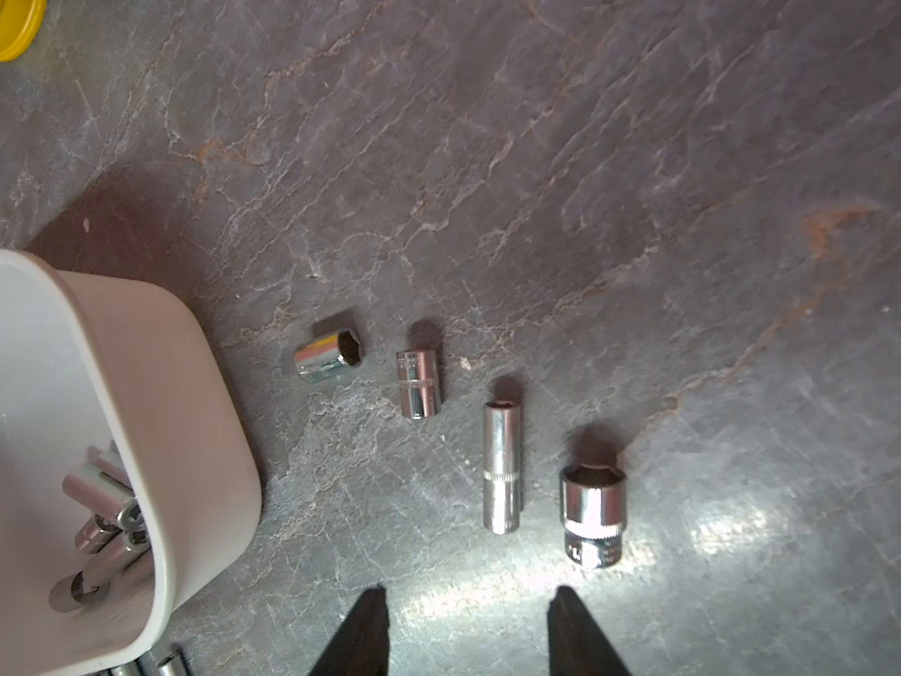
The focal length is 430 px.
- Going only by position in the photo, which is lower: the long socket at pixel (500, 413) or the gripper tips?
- The gripper tips.
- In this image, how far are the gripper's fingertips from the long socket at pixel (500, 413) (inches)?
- Approximately 3.1 in.
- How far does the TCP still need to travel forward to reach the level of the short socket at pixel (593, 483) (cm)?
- Approximately 5.6 cm.
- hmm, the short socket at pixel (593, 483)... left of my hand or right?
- Right.
